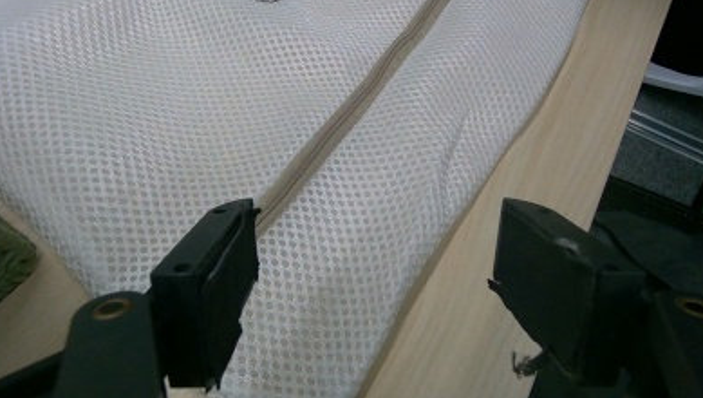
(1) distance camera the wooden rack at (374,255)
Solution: This photo doesn't show any wooden rack.
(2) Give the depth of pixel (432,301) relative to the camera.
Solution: 16.2 cm
